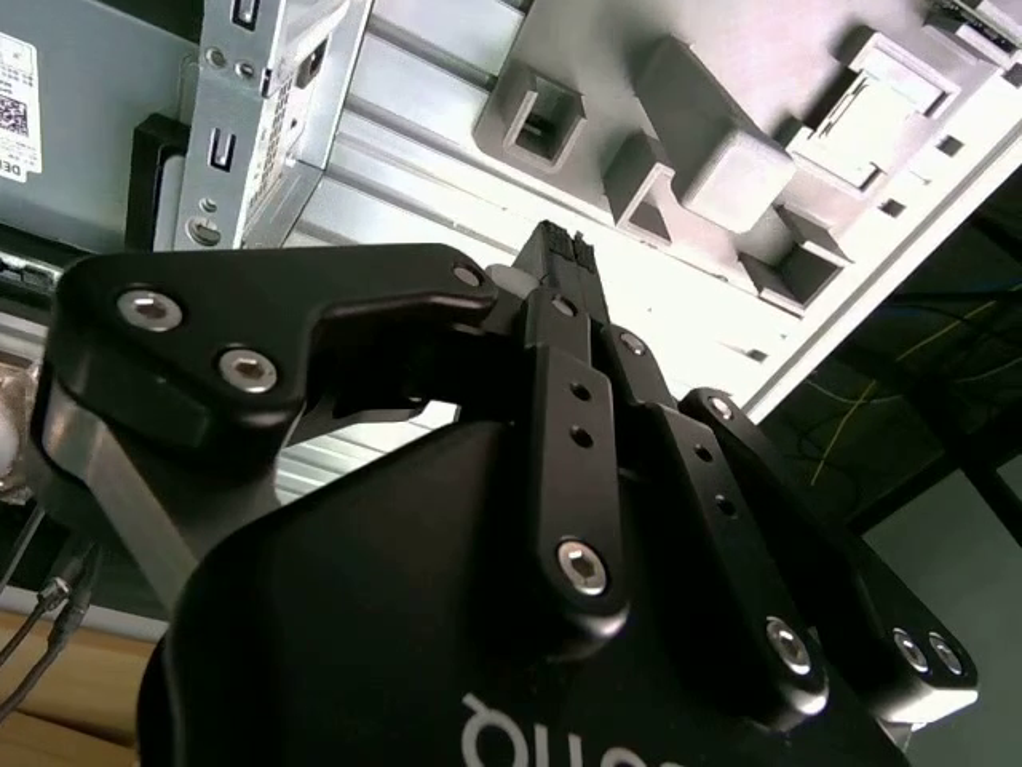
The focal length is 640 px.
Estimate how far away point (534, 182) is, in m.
0.352
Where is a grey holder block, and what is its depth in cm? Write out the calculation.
Position in the image: (732, 171)
Edge pixels: (671, 165), (737, 104)
Size in the image = sqrt((737 - 671)**2 + (165 - 104)**2) = 90 px
True size ~ 2.9 cm
Depth = focal length * true size / size in the image = 640 * 2.9 / 90 = 20.6 cm
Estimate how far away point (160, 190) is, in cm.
17.7
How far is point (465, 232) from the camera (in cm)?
37.2
